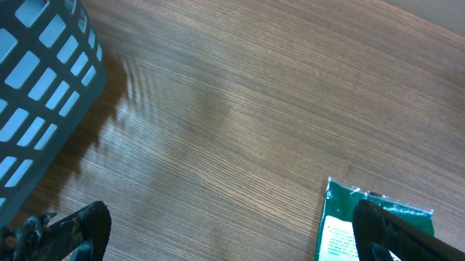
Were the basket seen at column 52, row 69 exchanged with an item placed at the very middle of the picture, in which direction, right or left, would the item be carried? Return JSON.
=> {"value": "left"}
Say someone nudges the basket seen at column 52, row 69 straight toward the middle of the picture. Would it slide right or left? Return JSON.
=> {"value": "right"}
